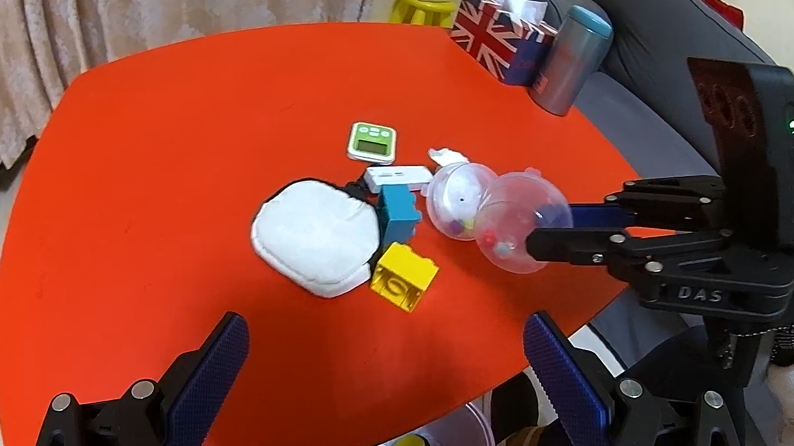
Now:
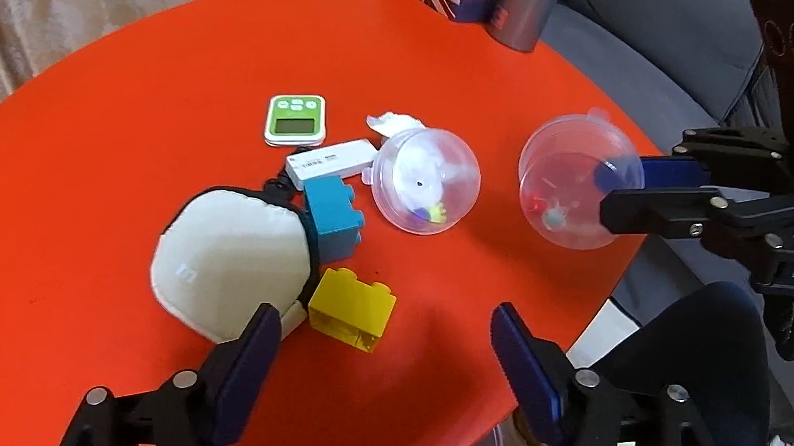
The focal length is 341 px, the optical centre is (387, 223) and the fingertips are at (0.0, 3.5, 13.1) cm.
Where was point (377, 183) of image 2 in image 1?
[430, 197]
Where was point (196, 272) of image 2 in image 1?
[292, 233]
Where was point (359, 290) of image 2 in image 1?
[414, 259]
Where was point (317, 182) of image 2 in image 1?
[390, 187]
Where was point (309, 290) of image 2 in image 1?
[376, 257]
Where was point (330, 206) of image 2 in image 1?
[399, 203]
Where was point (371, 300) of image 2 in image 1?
[421, 267]
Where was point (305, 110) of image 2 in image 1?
[380, 137]
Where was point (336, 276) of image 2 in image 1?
[399, 248]
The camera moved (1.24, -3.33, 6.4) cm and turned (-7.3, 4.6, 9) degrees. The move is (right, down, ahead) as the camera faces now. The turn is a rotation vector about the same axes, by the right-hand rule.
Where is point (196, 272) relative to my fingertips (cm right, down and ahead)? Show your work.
Same point in image 1: (292, 233)
Lens distortion: too large to triangulate
Depth: about 14.1 cm
Right of the camera: about -9.0 cm
Down from the camera: about 2.3 cm
From the fingertips = (right, down, depth) - fingertips = (-9.0, 2.3, 14.1) - (0.0, 3.5, 13.1) = (-9.0, -1.2, 1.0) cm
If I closed now, would that point be between the fingertips? no
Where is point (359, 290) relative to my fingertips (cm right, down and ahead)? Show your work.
Same point in image 1: (414, 259)
Lens distortion: small
Without the rotation = (414, 259) rotated by (7.3, -4.6, -9) degrees = (388, 213)
Parallax in y = 213 - 290 = -77 px
Pixels from centre = 213 - 223 = -10 px
Depth = (focal length * move down - pixels from centre * move ahead) / parallax = (341 * (-3.33) - (-10) * 6.4) / (-77) = (-1135.53 - (-64)) / (-77) = -1071.53 / (-77) = 13.9 cm
Right of the camera = (x - centre x) * depth / focal length = (359 - 387) * 13.9 / 341 = -1.1 cm
Down from the camera = (y - centre y) * depth / focal length = (290 - 223) * 13.9 / 341 = 2.7 cm
From the fingertips = (right, down, depth) - fingertips = (-1.1, 2.7, 13.9) - (0.0, 3.5, 13.1) = (-1.1, -0.8, 0.8) cm
If I closed now, would that point be between the fingertips? maybe
